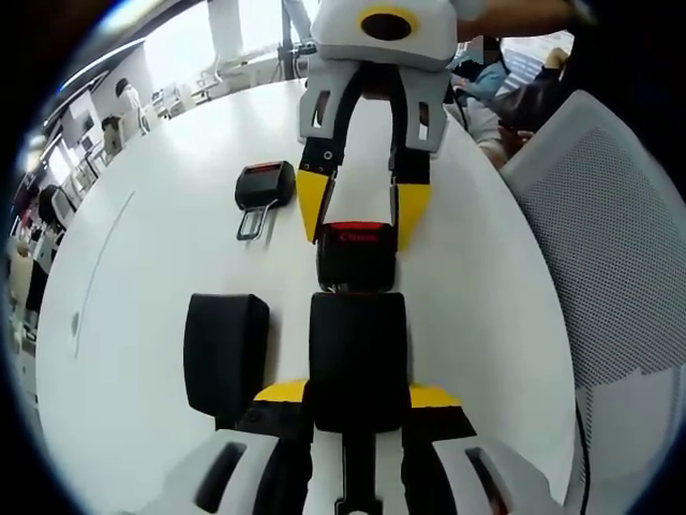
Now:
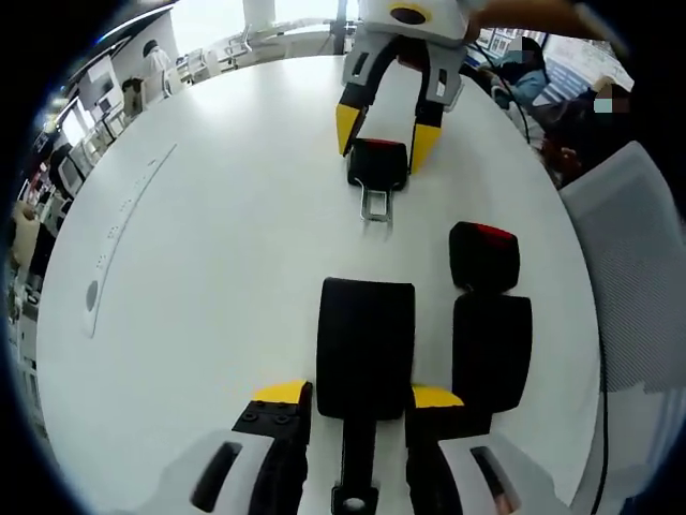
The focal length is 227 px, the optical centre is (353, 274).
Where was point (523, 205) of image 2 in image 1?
[439, 193]
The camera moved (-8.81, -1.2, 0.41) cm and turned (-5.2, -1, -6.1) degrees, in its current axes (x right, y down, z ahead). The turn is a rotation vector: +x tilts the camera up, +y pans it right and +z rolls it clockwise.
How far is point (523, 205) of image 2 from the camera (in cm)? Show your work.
In image 1: (439, 193)
Lens distortion: too large to triangulate
Estimated depth ~ 18.7 cm
